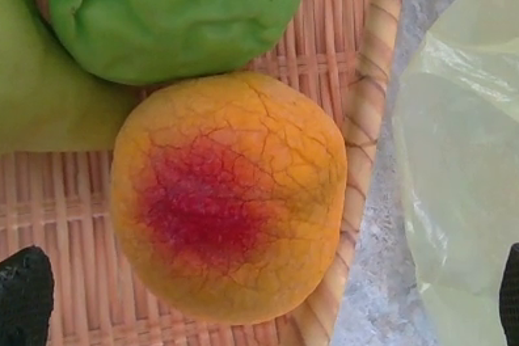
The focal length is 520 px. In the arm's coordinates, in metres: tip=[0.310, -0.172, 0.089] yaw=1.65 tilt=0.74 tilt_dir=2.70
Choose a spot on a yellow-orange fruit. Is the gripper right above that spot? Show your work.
Yellow-orange fruit: pixel (230, 197)
Going straight down, the gripper lands at: (247, 261)
Error right in the image ≈ -0.004 m
Error up in the image ≈ 0.014 m
Image right, in the arm's axes = (cos(yaw), sin(yaw)) = (cos(1.65), sin(1.65)) = (-0.079, 0.997)
Image up, in the arm's axes = (-sin(yaw), cos(yaw)) = (-0.997, -0.079)
Move = error right * image right + error up * image up = -0.004 * (-0.079, 0.997) + 0.014 * (-0.997, -0.079) = (-0.014, -0.005) m
Target = tip + move = (0.310, -0.172) + (-0.014, -0.005) = (0.296, -0.177) m
Length of the move = sqrt((-0.014)^2 + (-0.005)^2) = 0.015 m
Lined up (within 0.02 m)? 0.015 < 0.02, so yes
